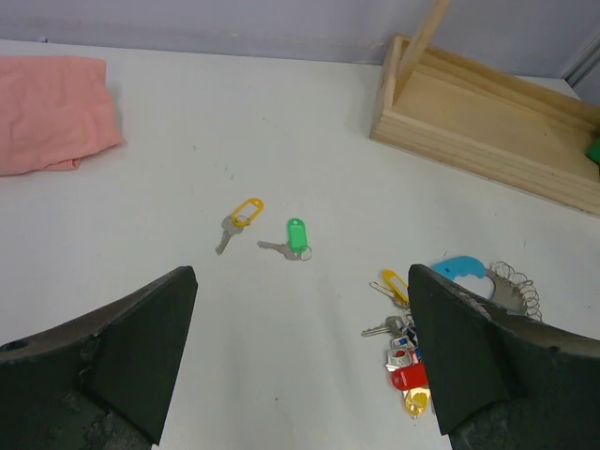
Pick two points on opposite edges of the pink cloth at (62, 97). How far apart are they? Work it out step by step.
Physical span ≈ 13.1 cm
Opposite edges: (62, 56), (62, 170)
Span in the image = 170 - 56 = 114 px
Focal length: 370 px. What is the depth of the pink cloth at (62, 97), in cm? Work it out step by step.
Distance from the camera = focal length · physical span / span in the image = 370 · 13.1 / 114 = 42.5 cm
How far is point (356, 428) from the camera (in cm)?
34.7
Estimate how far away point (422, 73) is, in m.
0.68
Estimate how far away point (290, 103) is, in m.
0.56
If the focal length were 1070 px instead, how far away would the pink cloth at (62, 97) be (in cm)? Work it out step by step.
Distance from the camera = focal length · physical span / span in the image = 1070 · 13.1 / 114 = 123.0 cm
